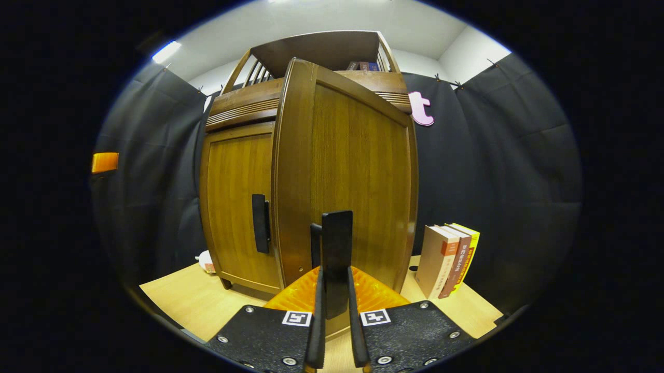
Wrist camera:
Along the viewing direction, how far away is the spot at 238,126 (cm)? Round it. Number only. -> 36
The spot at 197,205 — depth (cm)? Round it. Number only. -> 78
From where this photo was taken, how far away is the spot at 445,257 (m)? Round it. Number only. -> 0.38
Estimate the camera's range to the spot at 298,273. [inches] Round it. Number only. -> 6
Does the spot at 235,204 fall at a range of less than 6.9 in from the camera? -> no
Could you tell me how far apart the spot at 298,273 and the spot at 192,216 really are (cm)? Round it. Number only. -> 105
